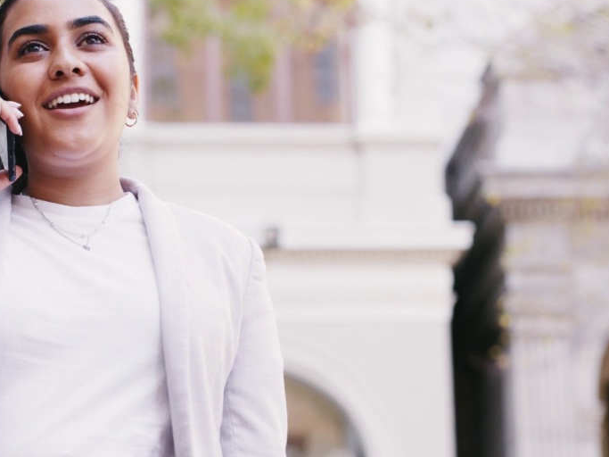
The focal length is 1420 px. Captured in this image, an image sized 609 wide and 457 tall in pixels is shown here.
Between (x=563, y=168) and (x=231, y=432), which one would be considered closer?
(x=231, y=432)

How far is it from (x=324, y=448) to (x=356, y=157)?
250 centimetres

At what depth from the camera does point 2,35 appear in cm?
232

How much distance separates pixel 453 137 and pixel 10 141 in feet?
38.9

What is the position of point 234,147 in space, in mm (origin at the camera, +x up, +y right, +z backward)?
(697, -609, -12240)

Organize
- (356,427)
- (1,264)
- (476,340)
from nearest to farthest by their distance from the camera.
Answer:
1. (1,264)
2. (356,427)
3. (476,340)

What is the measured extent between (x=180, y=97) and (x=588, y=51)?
12.9ft

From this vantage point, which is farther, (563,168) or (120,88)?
(563,168)

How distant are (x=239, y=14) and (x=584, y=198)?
3.31 metres

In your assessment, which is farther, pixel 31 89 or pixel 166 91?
pixel 166 91

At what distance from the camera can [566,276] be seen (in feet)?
40.5

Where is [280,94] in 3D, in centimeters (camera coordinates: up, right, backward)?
(121, -22, -1281)

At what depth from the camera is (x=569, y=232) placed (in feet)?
40.8

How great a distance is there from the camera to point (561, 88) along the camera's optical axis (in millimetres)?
12411

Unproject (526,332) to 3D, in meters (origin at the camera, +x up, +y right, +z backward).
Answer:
(-0.87, 1.87, -12.06)

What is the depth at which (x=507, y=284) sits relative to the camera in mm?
12271

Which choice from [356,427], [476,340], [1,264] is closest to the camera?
[1,264]

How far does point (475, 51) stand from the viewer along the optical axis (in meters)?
12.5

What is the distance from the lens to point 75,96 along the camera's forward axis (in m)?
2.23

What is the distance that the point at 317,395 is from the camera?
1209 centimetres

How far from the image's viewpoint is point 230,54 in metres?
12.5

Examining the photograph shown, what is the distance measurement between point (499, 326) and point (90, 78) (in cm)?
1112

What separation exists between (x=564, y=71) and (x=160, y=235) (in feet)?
27.6
